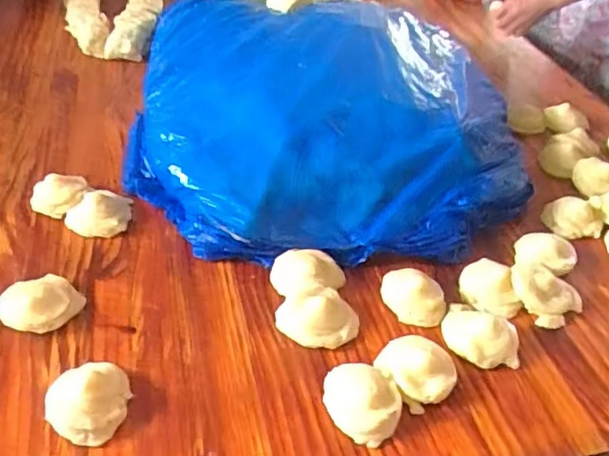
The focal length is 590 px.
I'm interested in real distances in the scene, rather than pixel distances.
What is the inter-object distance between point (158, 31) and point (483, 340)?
810 millimetres

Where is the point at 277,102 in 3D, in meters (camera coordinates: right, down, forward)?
(-0.038, -0.178, 0.833)

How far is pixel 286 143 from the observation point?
2.678 feet

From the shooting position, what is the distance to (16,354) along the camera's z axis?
2.078ft

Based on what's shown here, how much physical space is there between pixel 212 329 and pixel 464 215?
0.365m

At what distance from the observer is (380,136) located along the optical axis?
82.6 cm

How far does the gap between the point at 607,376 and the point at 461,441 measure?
0.694 feet

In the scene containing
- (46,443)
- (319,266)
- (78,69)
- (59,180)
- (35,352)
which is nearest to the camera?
(46,443)

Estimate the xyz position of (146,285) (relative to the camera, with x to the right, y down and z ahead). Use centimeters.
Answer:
(-19.4, 7.1, 72.6)

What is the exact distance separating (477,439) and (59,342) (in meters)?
0.456

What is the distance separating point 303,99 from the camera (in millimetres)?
888

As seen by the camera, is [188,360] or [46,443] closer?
[46,443]

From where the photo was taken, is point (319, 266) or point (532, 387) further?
point (319, 266)

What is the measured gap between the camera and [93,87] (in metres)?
1.031

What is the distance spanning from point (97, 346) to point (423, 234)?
422mm

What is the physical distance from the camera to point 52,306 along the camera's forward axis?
0.653 meters

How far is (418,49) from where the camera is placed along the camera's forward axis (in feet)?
3.634

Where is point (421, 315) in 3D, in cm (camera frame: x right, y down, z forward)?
(14.0, 10.5, 70.5)

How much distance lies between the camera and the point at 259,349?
66.7 centimetres

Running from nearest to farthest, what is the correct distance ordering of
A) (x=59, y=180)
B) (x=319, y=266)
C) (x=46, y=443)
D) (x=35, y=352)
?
(x=46, y=443) → (x=35, y=352) → (x=319, y=266) → (x=59, y=180)

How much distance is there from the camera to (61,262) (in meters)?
0.748

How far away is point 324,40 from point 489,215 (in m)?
0.424

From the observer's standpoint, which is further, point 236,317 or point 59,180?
point 59,180
